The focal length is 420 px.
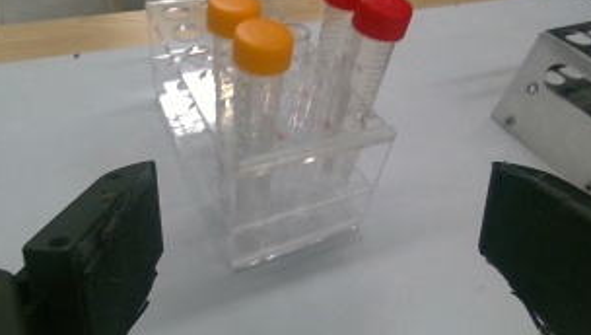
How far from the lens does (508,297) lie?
0.225 metres

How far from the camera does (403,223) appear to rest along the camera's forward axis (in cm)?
25.0

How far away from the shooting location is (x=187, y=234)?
22.3cm

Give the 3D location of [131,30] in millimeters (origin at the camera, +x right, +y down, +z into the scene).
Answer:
(-158, -131, 398)

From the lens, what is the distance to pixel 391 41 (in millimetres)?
160

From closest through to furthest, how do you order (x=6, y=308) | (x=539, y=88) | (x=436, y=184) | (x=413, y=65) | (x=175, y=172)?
(x=6, y=308) < (x=175, y=172) < (x=436, y=184) < (x=539, y=88) < (x=413, y=65)

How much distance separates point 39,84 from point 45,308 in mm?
285

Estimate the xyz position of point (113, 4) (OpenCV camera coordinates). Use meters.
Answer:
(-0.641, -0.571, 1.460)

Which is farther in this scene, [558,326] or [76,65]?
[76,65]

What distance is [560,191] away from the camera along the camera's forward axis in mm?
83

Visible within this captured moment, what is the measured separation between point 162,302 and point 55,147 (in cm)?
13.0

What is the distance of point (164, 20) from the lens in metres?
0.241

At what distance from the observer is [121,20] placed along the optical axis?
410 millimetres

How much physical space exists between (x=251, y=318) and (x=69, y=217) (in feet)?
0.466

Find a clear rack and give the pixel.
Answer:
(275, 187)

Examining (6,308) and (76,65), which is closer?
(6,308)

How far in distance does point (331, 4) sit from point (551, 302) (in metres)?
0.135

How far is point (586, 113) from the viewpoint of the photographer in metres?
0.278
